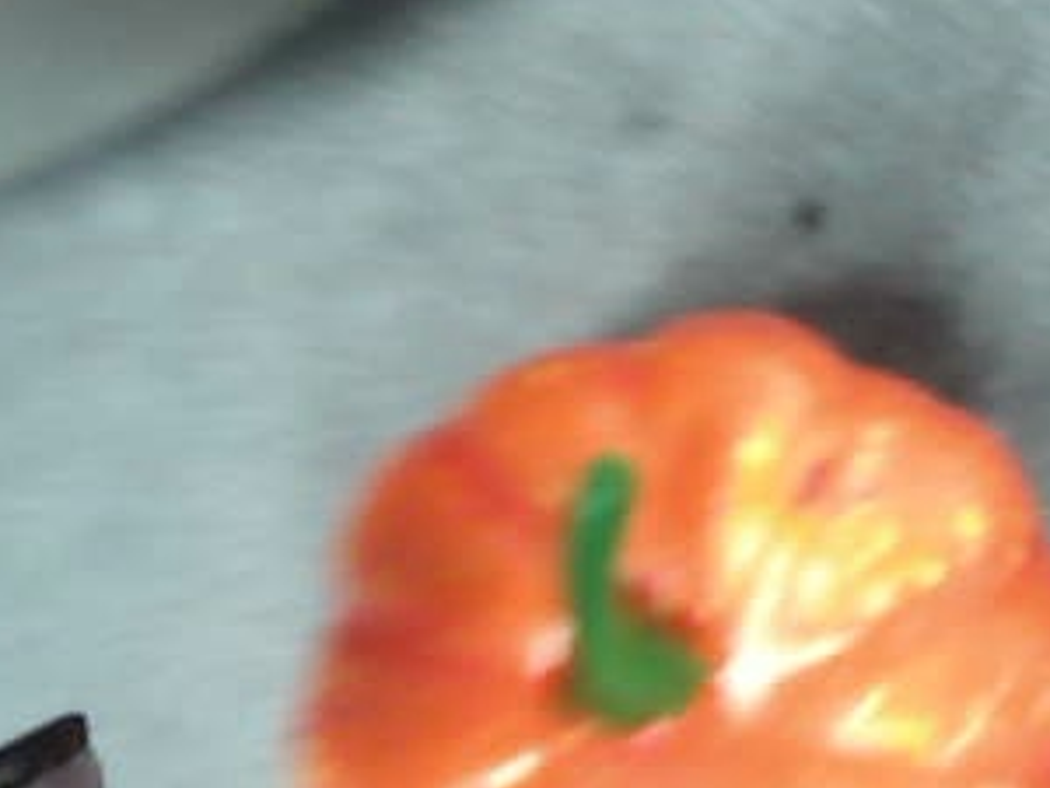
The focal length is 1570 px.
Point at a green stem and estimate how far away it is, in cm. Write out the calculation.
Location: (635, 677)
Opposite edges: (575, 499), (653, 720)
Apparent size = √((653 − 575)² + (720 − 499)²) = 234 px
Real size ≈ 2.2 cm
Distance = focal length × real size ÷ apparent size = 1570 × 2.2 ÷ 234 = 14.8 cm
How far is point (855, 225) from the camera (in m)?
0.20
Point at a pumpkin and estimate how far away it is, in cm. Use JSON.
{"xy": [705, 702], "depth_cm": 14.7}
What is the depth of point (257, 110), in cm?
20.7
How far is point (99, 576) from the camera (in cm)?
20.6
